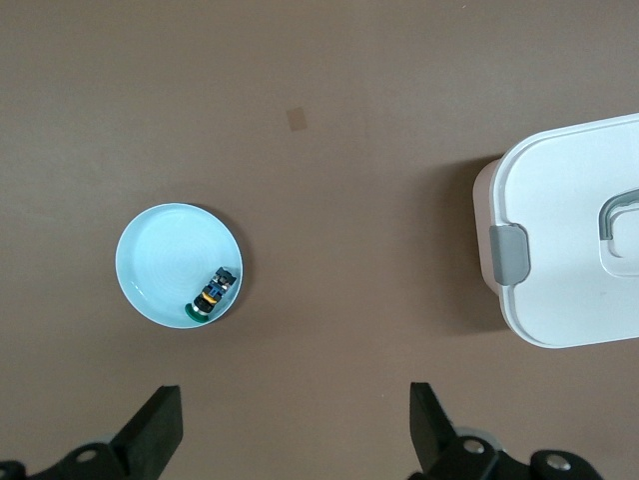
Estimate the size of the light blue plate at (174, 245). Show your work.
Actual size ~ 18.5 cm
Edge pixels: (133, 219), (224, 311)
Apparent size = sqrt((224 - 133)**2 + (311 - 219)**2) = 129 px
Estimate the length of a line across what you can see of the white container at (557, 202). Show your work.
Actual size ~ 23.0 cm
Edge pixels: (556, 130), (556, 347)
Apparent size = 347 - 130 = 217 px
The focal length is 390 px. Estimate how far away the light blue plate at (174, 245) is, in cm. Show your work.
Distance = focal length * actual size / apparent size = 390 * 18.5 / 129 = 55.9 cm
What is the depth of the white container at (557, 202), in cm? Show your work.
Distance = focal length * actual size / apparent size = 390 * 23.0 / 217 = 41.3 cm
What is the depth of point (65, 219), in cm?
56.7
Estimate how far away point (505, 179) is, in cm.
39.3
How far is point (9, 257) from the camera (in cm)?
57.8
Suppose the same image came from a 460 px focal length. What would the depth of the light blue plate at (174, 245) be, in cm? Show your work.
Distance = focal length * actual size / apparent size = 460 * 18.5 / 129 = 66.0 cm
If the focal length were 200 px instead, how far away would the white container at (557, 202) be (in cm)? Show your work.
Distance = focal length * actual size / apparent size = 200 * 23.0 / 217 = 21.2 cm
